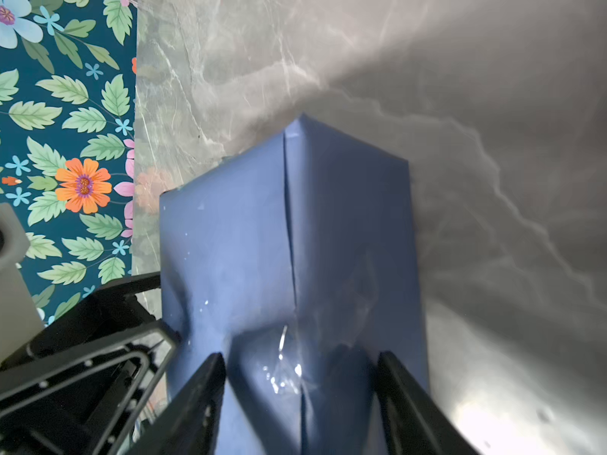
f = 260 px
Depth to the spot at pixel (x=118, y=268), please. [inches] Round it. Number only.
23
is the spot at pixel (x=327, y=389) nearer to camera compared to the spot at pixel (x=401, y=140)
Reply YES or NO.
YES
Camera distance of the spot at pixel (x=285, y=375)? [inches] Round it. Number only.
3
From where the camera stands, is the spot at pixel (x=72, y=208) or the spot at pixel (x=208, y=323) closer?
spot at pixel (x=208, y=323)
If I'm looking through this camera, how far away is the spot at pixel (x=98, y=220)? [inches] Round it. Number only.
21
